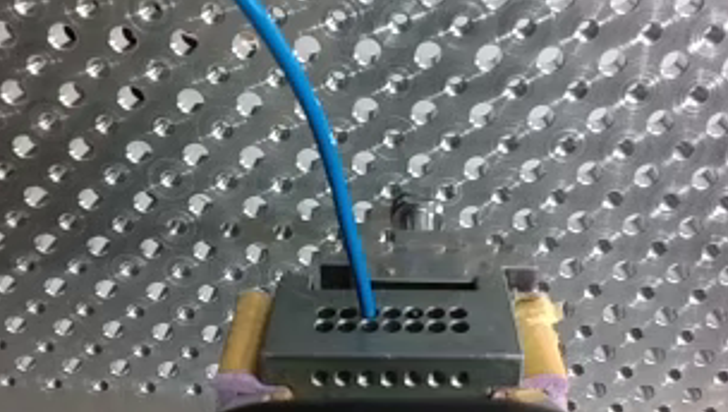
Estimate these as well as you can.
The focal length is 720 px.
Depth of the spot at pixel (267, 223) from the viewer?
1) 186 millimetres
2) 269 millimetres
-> 2
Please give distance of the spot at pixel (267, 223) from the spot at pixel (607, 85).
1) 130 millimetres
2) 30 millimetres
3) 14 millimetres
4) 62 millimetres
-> 1
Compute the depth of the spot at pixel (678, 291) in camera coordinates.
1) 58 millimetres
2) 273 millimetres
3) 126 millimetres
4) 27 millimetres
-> 2
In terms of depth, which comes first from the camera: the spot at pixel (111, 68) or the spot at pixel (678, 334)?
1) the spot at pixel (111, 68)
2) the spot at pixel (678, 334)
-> 1
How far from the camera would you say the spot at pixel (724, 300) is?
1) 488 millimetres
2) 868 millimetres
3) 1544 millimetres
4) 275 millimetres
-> 4
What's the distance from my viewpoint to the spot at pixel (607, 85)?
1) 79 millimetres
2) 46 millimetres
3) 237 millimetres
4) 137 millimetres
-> 3
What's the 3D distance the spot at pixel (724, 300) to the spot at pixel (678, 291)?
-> 19 millimetres
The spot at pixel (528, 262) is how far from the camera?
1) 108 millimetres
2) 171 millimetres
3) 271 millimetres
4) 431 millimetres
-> 3
